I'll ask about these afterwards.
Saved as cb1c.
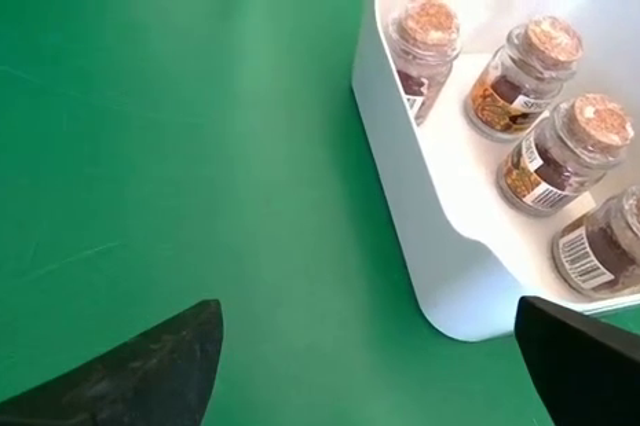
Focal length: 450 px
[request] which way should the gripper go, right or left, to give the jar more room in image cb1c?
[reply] left
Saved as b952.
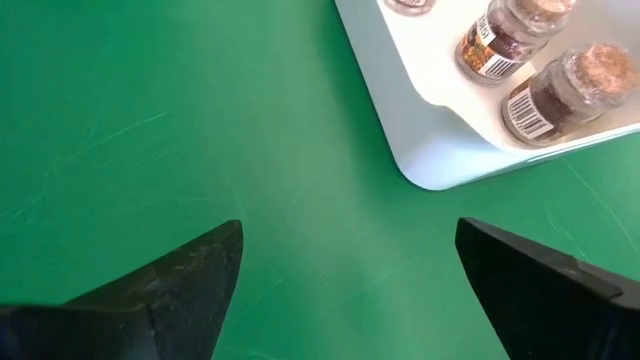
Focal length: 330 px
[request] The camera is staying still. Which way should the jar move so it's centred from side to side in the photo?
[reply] left
